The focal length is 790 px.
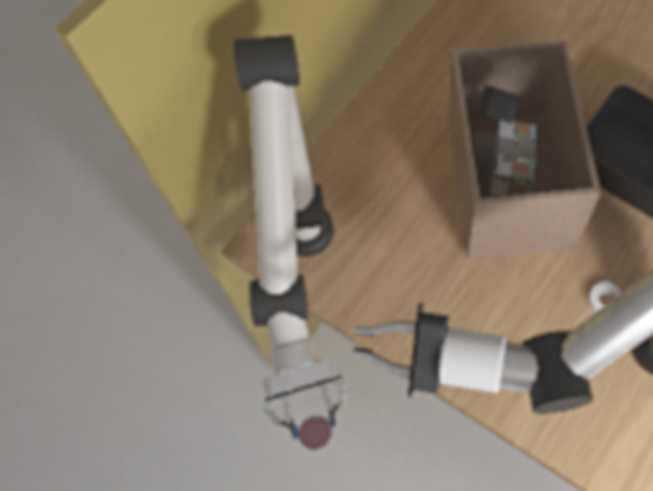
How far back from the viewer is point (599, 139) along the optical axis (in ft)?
4.85

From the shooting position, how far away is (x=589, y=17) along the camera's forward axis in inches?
63.04

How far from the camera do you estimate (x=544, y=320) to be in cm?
134.7

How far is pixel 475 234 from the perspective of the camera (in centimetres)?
131.3

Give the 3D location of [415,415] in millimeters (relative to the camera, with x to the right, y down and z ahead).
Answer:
(254, 483, 2245)

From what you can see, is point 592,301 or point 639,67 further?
point 639,67

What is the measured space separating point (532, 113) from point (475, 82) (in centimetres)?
17.0

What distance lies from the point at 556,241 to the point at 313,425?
52.4 cm

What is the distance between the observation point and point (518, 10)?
5.336 ft

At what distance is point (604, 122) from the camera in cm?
149.1

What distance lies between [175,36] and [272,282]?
375mm

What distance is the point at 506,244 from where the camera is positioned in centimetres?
135.7

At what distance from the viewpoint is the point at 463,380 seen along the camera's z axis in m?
0.99

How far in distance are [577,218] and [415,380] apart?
45.1cm

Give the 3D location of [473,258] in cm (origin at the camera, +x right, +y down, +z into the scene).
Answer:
(26.3, 2.4, 140.7)
